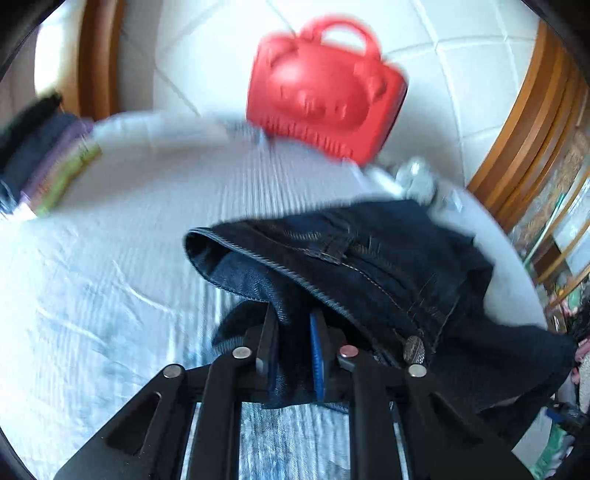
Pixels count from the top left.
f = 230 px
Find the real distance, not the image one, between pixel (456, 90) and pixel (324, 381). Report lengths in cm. About 86 centimeters, straight-line.
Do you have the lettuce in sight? no
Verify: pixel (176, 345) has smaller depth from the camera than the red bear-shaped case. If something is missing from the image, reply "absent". yes
